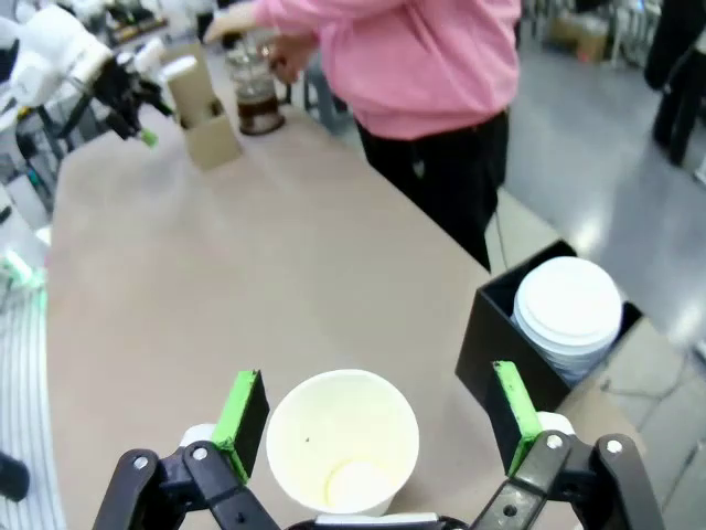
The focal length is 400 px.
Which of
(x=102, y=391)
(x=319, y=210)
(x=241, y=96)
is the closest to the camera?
(x=102, y=391)

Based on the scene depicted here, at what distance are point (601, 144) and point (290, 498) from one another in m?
2.855

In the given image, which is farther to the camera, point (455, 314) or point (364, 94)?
point (364, 94)

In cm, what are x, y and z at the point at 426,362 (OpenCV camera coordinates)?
(8.0, 9.8, 42.7)

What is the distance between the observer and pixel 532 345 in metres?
0.269

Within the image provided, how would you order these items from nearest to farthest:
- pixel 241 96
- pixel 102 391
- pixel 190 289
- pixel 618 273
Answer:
pixel 102 391 < pixel 190 289 < pixel 241 96 < pixel 618 273

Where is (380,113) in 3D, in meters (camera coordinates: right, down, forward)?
(0.045, -0.269, 0.641)

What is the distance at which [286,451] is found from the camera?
0.241m

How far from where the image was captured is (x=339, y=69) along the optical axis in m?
0.610

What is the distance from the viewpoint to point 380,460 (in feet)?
1.149

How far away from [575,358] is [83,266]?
0.702 meters

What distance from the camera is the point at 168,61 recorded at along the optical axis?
60.1 cm

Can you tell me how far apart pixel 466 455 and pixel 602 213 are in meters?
1.995

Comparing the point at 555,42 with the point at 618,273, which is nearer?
the point at 618,273

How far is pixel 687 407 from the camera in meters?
1.114

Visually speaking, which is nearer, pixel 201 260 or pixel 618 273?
pixel 201 260

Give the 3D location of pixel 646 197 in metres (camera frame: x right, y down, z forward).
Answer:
(1.753, -0.454, 1.914)

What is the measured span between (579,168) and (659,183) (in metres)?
0.600

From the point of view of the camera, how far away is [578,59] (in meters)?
3.468

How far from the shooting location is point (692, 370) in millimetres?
1208

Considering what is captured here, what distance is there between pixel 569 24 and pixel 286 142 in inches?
169.85

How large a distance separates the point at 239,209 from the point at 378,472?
17.72 inches

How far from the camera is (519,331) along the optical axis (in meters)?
0.279
